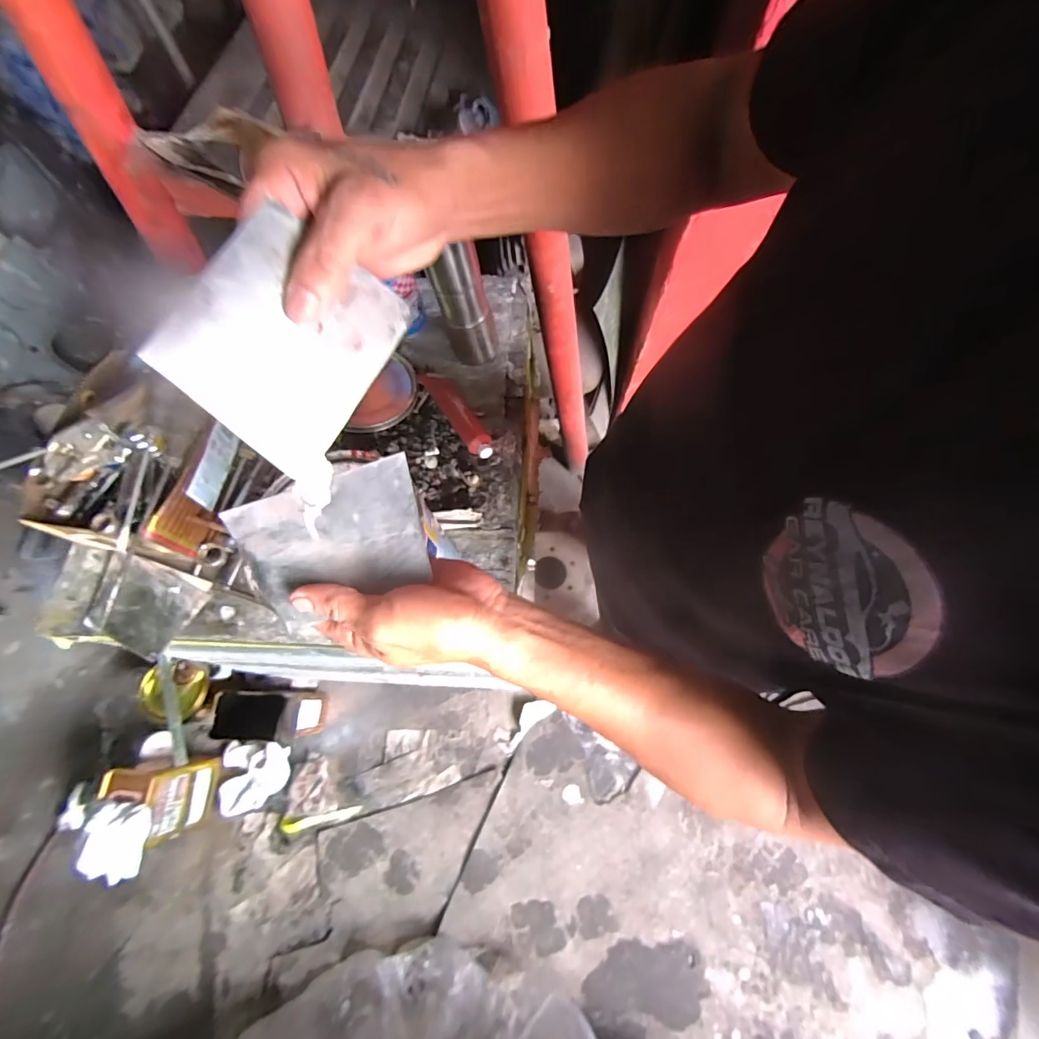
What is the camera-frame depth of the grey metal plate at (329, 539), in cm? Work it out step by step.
Edges: (251, 576), (421, 513)
Actual span across the view: about 12.3 cm
Span in pixels = sqrt((421 - 251)^2 + (576 - 513)^2) = 181 px
Focal length: about 470 px
Depth = focal length * actual span / span in pixels = 470 * 12.3 / 181 = 31.9 cm
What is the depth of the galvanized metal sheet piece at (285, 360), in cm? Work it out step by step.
Edges: (196, 276), (357, 404)
Actual span across the view: about 11.0 cm
Span in pixels = sqrt((357 - 196)^2 + (404 - 276)^2) = 206 px
Depth = focal length * actual span / span in pixels = 470 * 11.0 / 206 = 25.1 cm
